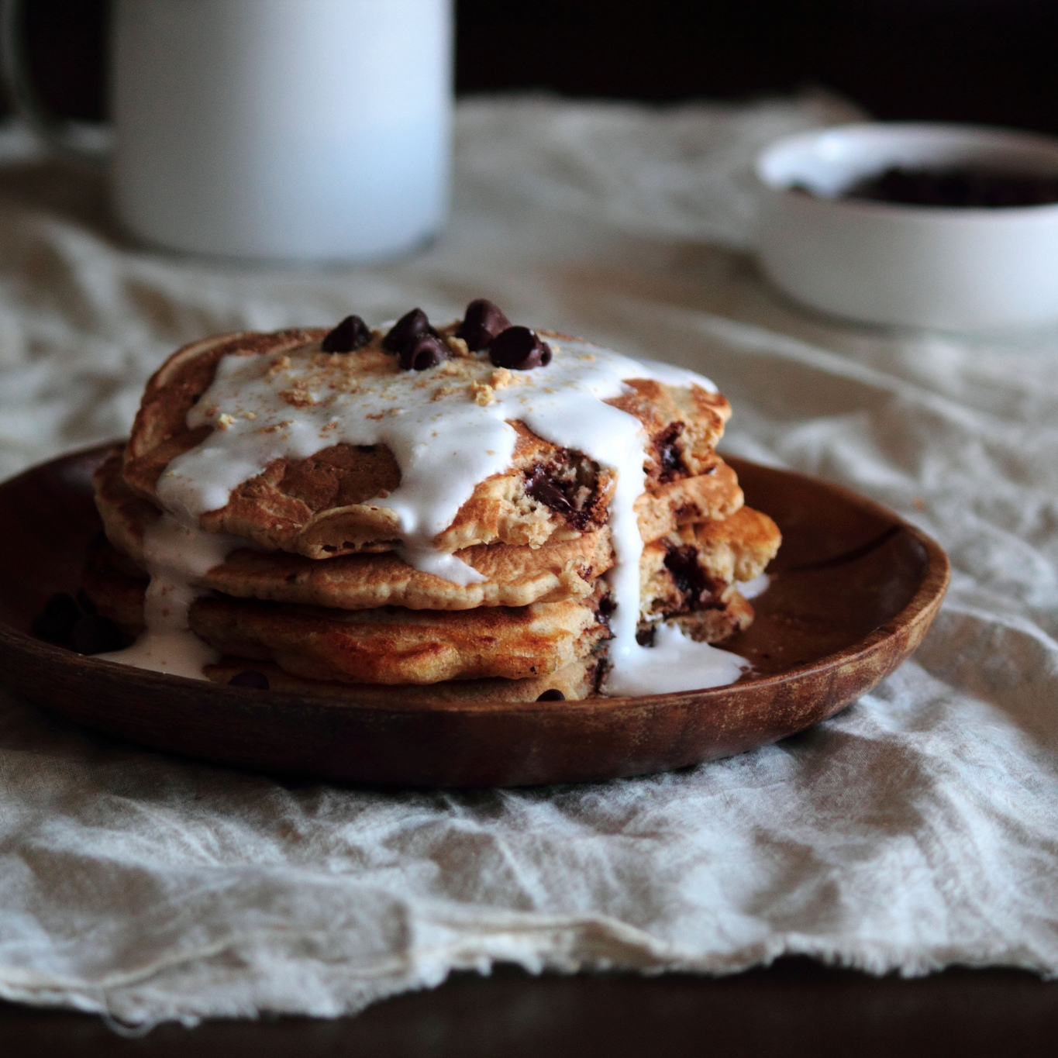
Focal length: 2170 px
(1) The pancake at column 418, row 587 — real length?
A. 0.074 m B. 0.110 m
Solution: B
(2) Longest visible extent of the stack of pancakes?
A. 0.122 m B. 0.069 m C. 0.214 m D. 0.375 m
Solution: A
(3) Work out how long the top pancake at column 373, row 471 is.
A. 0.030 m B. 0.047 m C. 0.072 m D. 0.112 m
Solution: D
